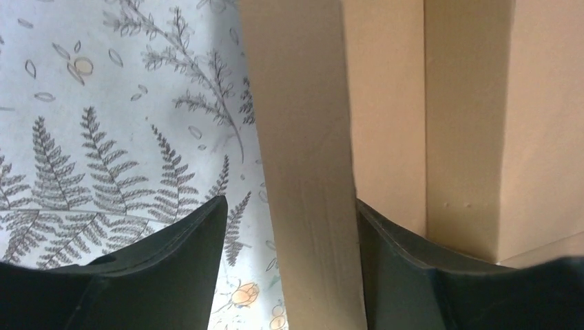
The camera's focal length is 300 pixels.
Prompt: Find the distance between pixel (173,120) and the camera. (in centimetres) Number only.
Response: 15.9

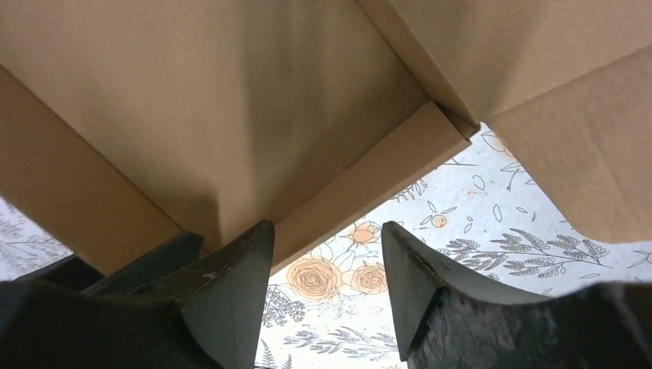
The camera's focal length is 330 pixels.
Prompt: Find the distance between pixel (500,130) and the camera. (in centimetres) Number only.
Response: 11.6

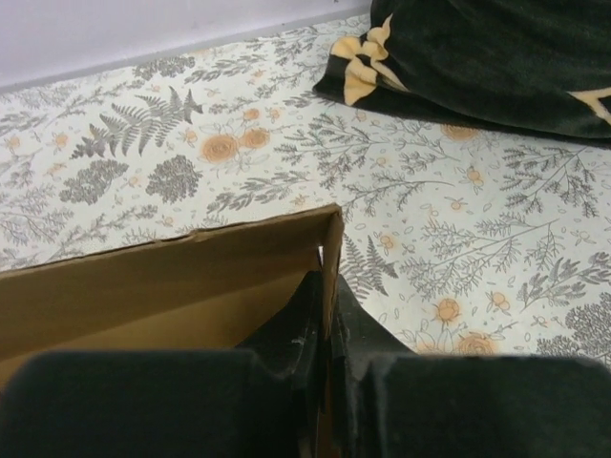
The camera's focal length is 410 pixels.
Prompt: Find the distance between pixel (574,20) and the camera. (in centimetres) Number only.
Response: 32.9

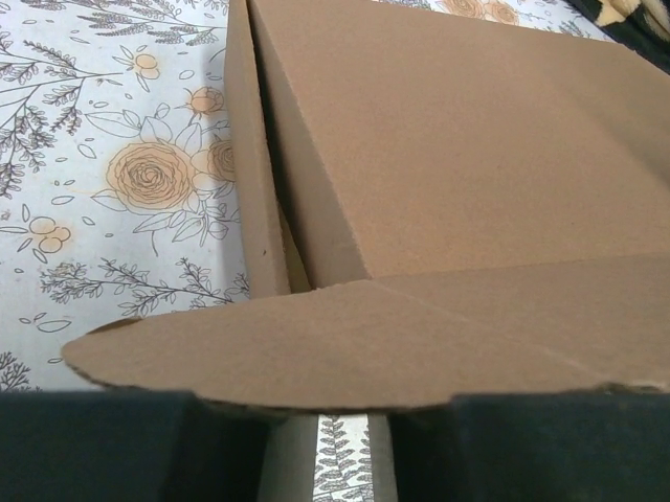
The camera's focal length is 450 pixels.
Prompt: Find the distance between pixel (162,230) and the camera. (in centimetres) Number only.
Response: 21.2

